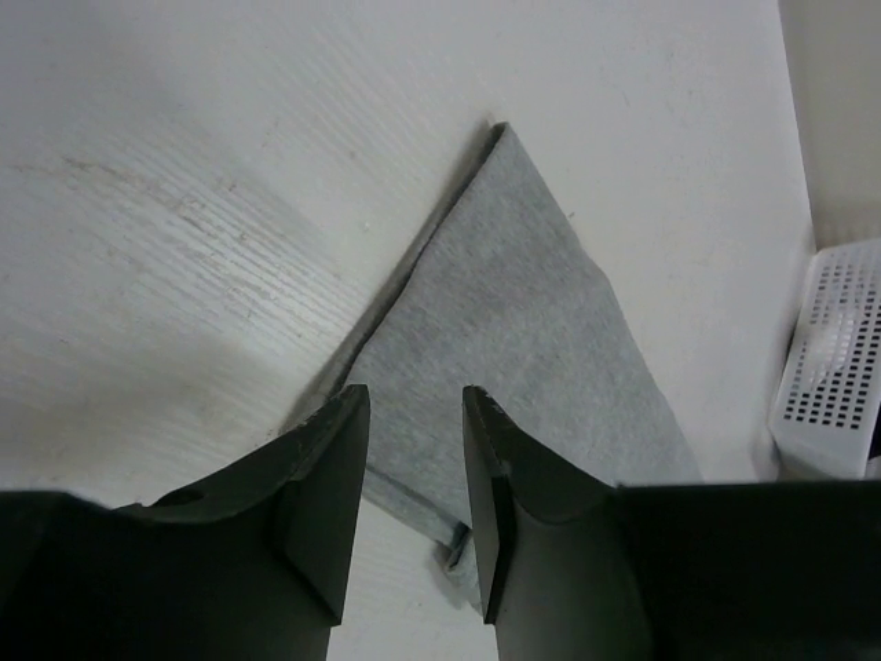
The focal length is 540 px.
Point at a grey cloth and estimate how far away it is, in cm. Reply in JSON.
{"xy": [503, 309], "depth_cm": 25.4}
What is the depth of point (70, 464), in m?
0.138
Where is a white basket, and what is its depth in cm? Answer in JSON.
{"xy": [823, 413], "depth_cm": 63.6}
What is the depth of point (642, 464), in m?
0.370
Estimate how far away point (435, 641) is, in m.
0.257
